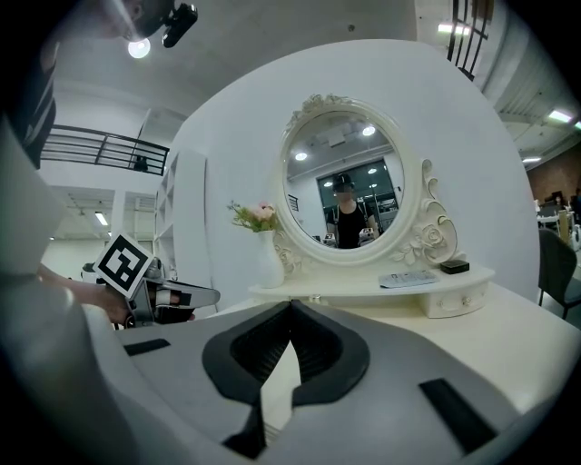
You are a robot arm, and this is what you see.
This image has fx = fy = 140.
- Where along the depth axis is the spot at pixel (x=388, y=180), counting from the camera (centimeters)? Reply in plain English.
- The spot at pixel (x=388, y=180) is at a depth of 37 centimeters.
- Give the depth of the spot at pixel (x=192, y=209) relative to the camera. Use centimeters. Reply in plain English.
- From the viewpoint of this photo, the spot at pixel (x=192, y=209) is 90 centimeters away.
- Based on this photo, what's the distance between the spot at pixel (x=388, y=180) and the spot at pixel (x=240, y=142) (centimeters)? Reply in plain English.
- The distance separating the spot at pixel (x=388, y=180) and the spot at pixel (x=240, y=142) is roughly 89 centimeters.
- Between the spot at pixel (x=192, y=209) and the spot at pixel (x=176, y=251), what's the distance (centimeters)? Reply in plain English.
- Measured in 3D, the distance from the spot at pixel (x=192, y=209) to the spot at pixel (x=176, y=251) is 33 centimeters.
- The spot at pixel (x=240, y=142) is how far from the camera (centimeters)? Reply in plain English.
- The z-distance from the camera to the spot at pixel (x=240, y=142) is 79 centimeters.
